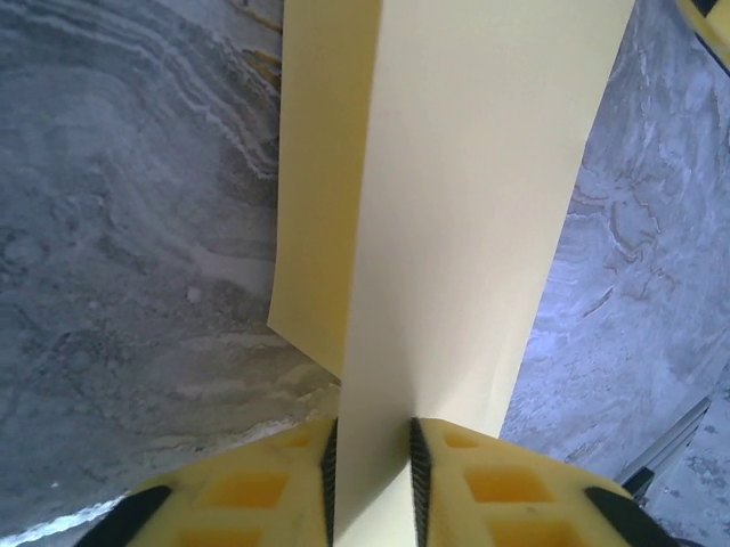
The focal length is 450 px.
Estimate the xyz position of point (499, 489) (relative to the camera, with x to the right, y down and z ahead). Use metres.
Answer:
(0.020, 0.033, 0.068)

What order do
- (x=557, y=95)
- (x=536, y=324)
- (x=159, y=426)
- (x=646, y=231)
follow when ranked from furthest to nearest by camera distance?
(x=646, y=231), (x=536, y=324), (x=557, y=95), (x=159, y=426)

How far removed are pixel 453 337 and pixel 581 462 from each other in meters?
0.240

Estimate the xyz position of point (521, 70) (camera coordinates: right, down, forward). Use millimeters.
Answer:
(32, -43, 93)

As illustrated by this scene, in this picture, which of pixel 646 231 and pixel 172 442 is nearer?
pixel 172 442

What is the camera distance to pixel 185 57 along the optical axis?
0.202ft

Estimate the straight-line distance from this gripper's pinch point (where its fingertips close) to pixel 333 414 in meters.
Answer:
0.022

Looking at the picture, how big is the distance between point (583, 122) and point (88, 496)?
14.6 cm

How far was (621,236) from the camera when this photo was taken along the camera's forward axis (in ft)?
0.601

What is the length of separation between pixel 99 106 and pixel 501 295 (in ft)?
0.321

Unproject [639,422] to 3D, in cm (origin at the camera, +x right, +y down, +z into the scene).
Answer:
(21.3, 11.7, 35.1)

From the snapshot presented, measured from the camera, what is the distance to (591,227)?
0.162 m

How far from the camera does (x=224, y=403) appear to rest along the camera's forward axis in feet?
0.292

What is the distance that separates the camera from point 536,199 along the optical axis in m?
0.119

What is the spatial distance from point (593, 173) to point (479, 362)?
78 millimetres

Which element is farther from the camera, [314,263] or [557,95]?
[557,95]

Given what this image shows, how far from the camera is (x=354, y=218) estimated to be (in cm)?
7.1

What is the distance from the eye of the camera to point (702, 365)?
436mm

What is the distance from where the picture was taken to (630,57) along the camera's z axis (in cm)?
13.5

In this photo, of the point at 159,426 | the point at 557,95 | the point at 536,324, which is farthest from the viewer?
the point at 536,324

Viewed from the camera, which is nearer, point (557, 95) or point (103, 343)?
point (103, 343)

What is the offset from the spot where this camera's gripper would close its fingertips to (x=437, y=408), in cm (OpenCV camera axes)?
(1.5, -0.3, 1.4)

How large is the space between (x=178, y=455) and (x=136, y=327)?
0.101 ft

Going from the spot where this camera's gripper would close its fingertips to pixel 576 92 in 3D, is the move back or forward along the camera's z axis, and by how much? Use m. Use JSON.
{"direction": "forward", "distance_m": 0.025}

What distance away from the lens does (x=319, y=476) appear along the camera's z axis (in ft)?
0.214

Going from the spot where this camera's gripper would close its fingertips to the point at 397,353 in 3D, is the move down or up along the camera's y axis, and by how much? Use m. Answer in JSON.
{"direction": "up", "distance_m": 0.020}
